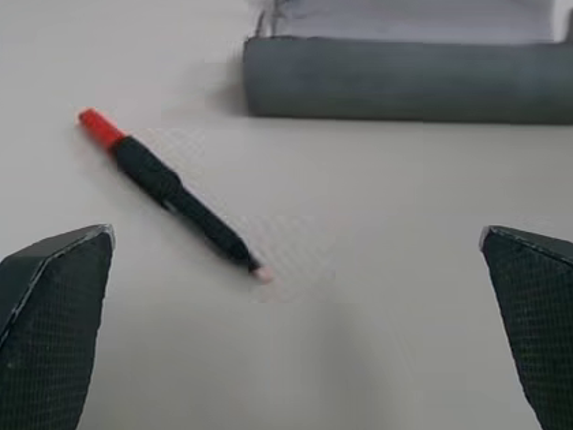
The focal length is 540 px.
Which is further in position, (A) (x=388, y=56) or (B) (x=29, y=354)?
(A) (x=388, y=56)

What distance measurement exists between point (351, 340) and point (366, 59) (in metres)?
0.123

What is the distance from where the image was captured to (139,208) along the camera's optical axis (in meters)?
0.219

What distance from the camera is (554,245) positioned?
0.088 metres

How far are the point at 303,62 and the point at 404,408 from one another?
0.147 metres

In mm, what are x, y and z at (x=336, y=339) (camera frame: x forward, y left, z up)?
(173, -15, -39)

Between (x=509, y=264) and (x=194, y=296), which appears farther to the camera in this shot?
(x=194, y=296)

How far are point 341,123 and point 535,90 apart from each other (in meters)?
0.081

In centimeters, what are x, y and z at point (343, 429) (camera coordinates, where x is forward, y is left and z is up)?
(15.1, -1.5, -5.9)

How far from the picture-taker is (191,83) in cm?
27.5

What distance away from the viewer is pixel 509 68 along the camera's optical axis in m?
0.227

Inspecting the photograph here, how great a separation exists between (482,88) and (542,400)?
17.4 cm

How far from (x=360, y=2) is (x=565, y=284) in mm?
255

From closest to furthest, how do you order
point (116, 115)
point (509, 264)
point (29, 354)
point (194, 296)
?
point (29, 354), point (509, 264), point (194, 296), point (116, 115)

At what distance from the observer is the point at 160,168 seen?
0.735ft

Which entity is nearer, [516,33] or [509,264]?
[509,264]

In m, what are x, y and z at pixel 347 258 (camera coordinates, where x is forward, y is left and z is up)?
(0.196, -0.021, -0.015)

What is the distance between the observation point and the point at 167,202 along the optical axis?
0.705 ft

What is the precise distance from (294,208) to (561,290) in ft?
0.457

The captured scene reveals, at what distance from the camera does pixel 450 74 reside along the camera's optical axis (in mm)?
231

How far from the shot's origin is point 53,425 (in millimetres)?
71

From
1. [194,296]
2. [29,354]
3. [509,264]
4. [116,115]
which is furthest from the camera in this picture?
[116,115]

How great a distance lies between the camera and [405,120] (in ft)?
0.807
